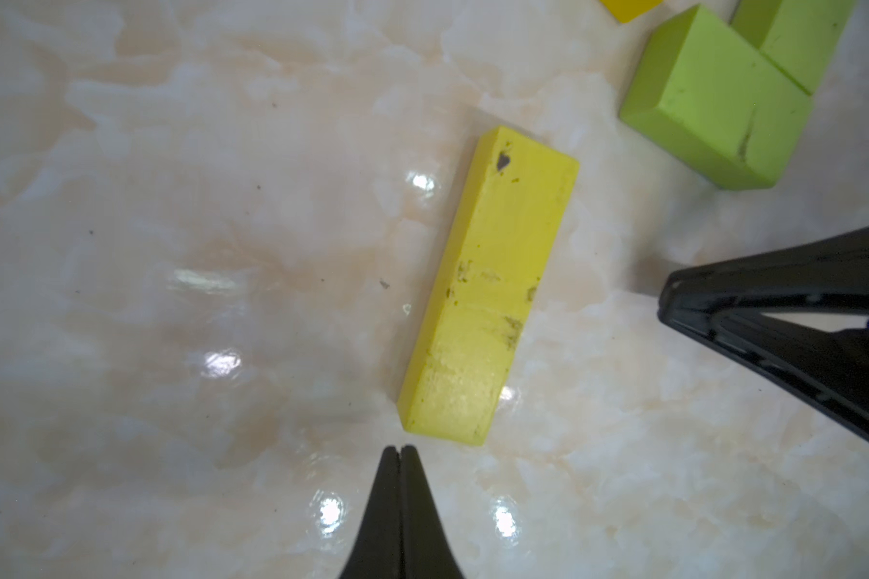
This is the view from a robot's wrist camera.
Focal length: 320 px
The bright yellow rectangular block located at (x=523, y=177), left of the hand or right of it?
=> To center on the bright yellow rectangular block located at (x=523, y=177), the arm must translate right.
Self-check: in my camera frame, up or down to aim at the bright yellow rectangular block located at (x=523, y=177)?
=> In this camera frame, the fingers aim at the bright yellow rectangular block located at (x=523, y=177) once they move up.
What is the distance between the camera and the bright yellow rectangular block located at (x=523, y=177)?
=> From the viewpoint of this photo, the bright yellow rectangular block located at (x=523, y=177) is 91 mm away.
